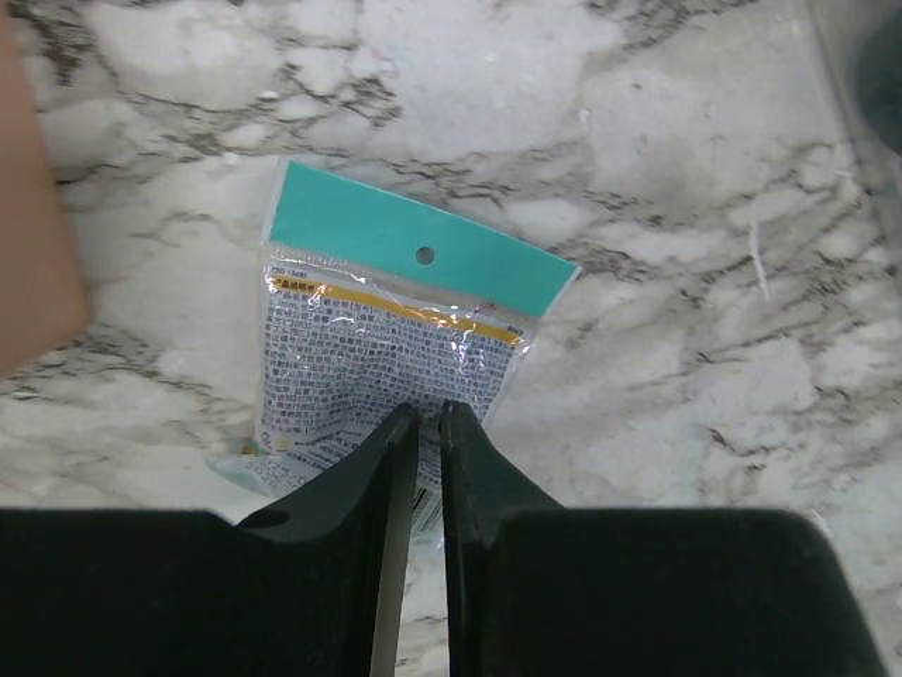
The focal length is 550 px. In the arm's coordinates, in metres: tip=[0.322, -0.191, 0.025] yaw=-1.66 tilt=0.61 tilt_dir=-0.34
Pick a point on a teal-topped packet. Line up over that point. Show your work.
Teal-topped packet: at (399, 302)
Where the gripper would land: (429, 414)
Offset right in the image ≈ -0.008 m
Offset up in the image ≈ 0.031 m
Image right, in the arm's axes = (cos(yaw), sin(yaw)) = (cos(-1.66), sin(-1.66)) = (-0.089, -0.996)
Image up, in the arm's axes = (-sin(yaw), cos(yaw)) = (0.996, -0.089)
Move = offset right · image right + offset up · image up = -0.008 · (-0.089, -0.996) + 0.031 · (0.996, -0.089) = (0.032, 0.005) m
Target = tip + move = (0.322, -0.191) + (0.032, 0.005) = (0.354, -0.186) m
Length of the move = √(0.032² + 0.005²) = 0.032 m
Lined up before the move (within 0.02 m)? 0.032 ≥ 0.02, so no
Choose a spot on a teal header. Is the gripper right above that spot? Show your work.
Teal header: at (330, 215)
Where the gripper would land: (429, 414)
Offset right in the image ≈ -0.023 m
Offset up in the image ≈ 0.053 m
Image right, in the arm's axes = (cos(yaw), sin(yaw)) = (cos(-1.66), sin(-1.66)) = (-0.089, -0.996)
Image up, in the arm's axes = (-sin(yaw), cos(yaw)) = (0.996, -0.089)
Move = offset right · image right + offset up · image up = -0.023 · (-0.089, -0.996) + 0.053 · (0.996, -0.089) = (0.055, 0.018) m
Target = tip + move = (0.322, -0.191) + (0.055, 0.018) = (0.377, -0.173) m
Length of the move = √(0.055² + 0.018²) = 0.058 m
Lined up (within 0.02 m)? 0.058 ≥ 0.02, so no
